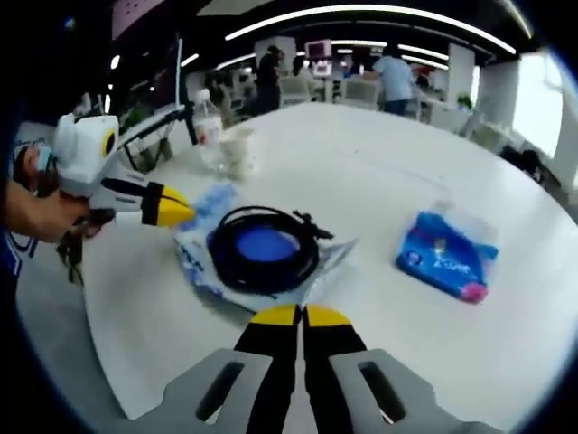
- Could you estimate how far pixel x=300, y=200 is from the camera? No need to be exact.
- 28 cm.
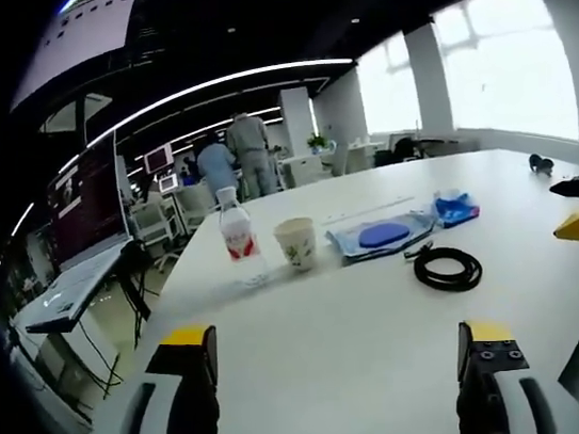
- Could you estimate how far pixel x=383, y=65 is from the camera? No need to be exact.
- 317 cm.
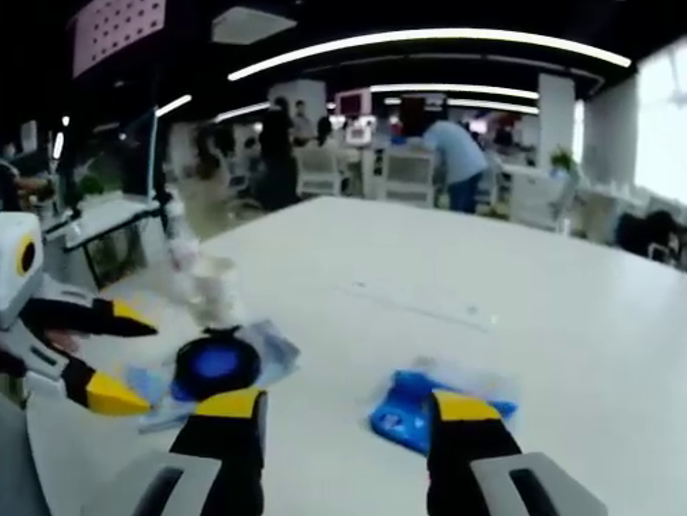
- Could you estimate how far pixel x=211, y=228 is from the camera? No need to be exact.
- 326 cm.
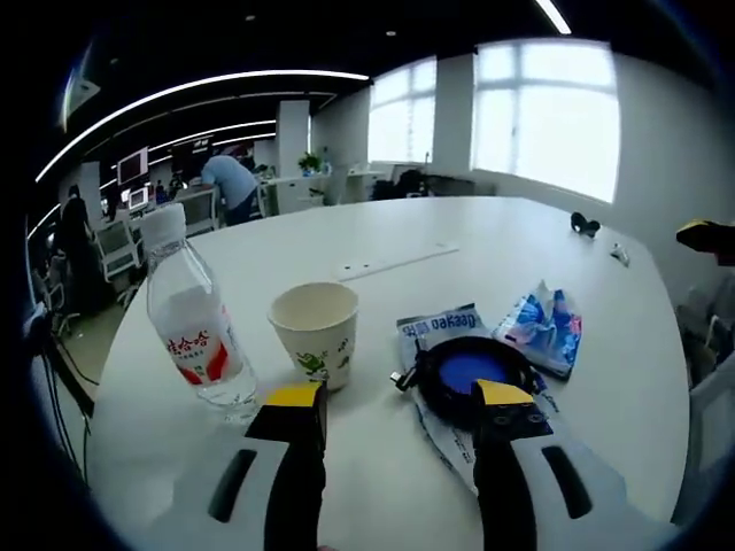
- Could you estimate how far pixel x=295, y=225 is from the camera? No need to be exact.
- 69 cm.
